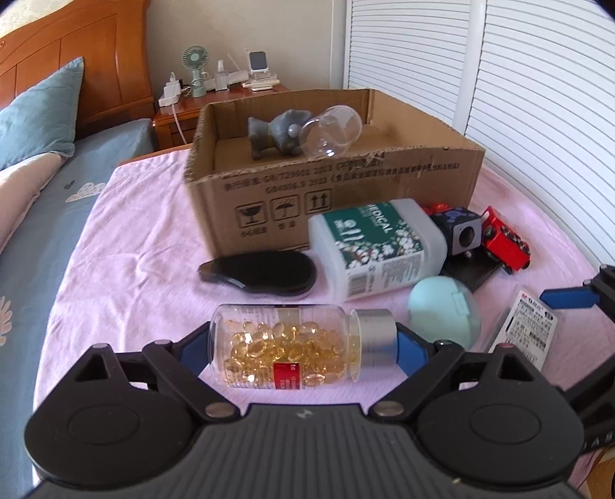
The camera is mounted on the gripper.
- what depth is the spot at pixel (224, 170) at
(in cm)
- 30.6 centimetres
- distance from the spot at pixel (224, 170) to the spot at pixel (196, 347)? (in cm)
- 24.0 centimetres
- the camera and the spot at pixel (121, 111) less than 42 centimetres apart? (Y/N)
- N
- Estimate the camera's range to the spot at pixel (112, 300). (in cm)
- 19.3 centimetres
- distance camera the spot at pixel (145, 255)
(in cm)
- 22.9 centimetres
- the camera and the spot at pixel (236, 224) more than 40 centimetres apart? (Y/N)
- N
